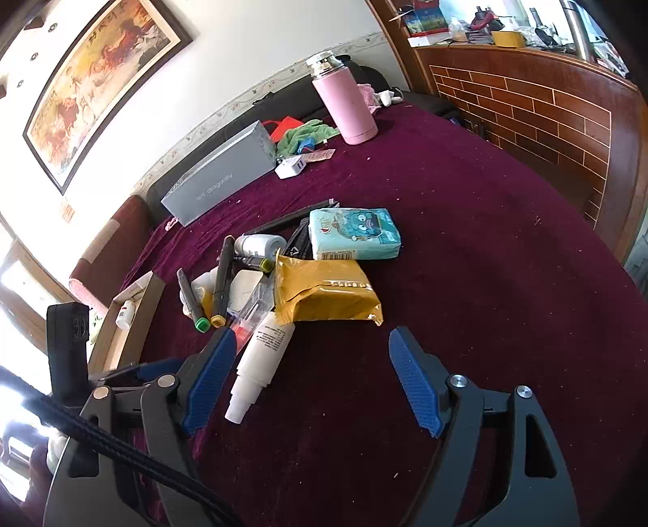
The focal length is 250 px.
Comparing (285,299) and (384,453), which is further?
(285,299)

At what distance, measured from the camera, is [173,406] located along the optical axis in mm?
61

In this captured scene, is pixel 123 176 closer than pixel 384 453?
No

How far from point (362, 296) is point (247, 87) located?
1695mm

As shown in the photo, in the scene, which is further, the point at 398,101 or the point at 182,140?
the point at 182,140

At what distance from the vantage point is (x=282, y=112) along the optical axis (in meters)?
1.261

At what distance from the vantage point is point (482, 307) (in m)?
0.140

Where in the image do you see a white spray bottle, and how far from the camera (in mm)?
[259,361], 176 mm

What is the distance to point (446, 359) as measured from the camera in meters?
0.133

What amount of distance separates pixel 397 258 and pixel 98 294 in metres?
1.569

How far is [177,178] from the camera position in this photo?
143.4 centimetres

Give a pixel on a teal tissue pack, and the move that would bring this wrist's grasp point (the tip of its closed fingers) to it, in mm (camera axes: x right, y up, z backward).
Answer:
[352, 233], offset (33, 64, -75)

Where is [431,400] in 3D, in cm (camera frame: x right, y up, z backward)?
(3.9, -4.3, -6.6)

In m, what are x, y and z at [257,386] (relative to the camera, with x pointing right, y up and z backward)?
(-0.041, -0.091, -0.170)

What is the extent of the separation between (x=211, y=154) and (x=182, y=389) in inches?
27.38

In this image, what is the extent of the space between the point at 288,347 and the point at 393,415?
0.341ft

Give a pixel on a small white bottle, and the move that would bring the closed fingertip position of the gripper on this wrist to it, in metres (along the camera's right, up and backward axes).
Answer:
(124, 312), offset (-0.357, -0.051, -0.241)

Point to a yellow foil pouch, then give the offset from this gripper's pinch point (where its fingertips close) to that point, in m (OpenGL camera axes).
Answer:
[324, 292], offset (0.007, 0.020, -0.033)

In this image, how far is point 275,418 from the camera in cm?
16.2

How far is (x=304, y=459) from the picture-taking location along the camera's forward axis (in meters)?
0.130

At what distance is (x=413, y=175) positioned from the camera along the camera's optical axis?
268 mm
